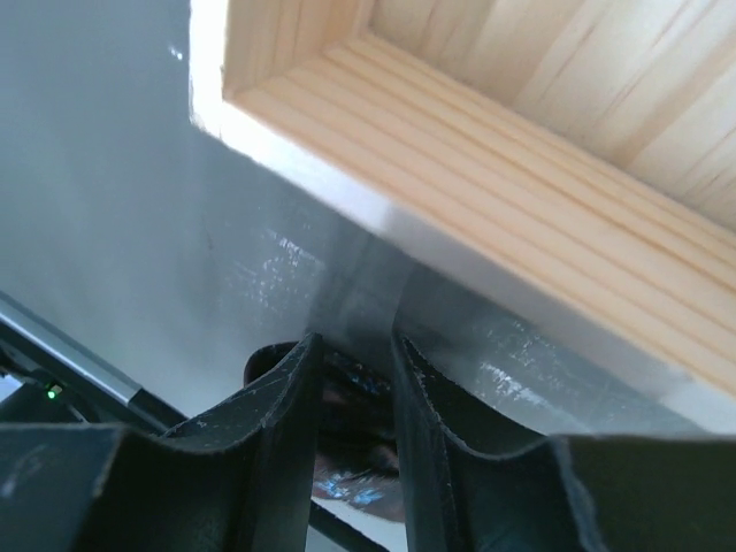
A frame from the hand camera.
### Sideways move to line up with the wooden tray located at (384, 104), please. Report lengths in centimeters. Positive means right.
+0.6

